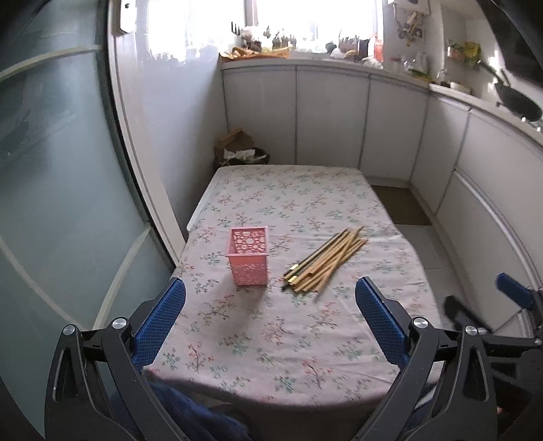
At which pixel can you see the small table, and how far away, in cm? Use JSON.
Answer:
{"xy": [291, 343], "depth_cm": 32.4}

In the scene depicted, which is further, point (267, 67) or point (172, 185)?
point (267, 67)

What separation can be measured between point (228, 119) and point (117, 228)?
1.016 metres

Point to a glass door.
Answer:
(51,189)

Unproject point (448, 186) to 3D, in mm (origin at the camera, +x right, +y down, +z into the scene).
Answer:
(901, -187, 770)

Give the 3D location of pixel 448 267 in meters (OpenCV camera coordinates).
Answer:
(0.878, 0.223, 0.749)

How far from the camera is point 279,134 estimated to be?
1.131 m

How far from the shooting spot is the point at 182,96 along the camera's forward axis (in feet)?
2.007

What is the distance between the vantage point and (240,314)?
14.53 inches

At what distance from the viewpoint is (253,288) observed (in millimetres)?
416

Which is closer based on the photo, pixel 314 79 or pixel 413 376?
pixel 413 376

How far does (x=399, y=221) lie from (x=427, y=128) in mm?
609

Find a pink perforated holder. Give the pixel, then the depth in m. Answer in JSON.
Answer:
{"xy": [248, 254], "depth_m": 0.360}

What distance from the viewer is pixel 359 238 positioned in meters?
0.519

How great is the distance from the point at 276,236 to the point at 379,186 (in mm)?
1067

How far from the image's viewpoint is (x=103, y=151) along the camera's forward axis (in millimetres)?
242

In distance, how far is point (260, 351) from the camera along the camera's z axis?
31.2 centimetres

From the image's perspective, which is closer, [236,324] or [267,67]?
[236,324]

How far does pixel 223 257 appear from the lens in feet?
1.575

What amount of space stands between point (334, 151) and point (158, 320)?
1250 millimetres
